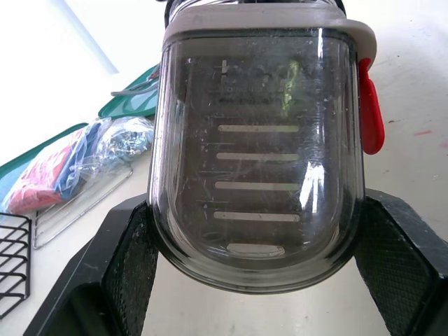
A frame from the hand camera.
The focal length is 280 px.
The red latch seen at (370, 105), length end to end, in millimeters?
About 30 millimeters.

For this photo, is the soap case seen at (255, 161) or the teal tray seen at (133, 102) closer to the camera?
The soap case.

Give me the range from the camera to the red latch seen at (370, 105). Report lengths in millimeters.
About 82 millimeters.

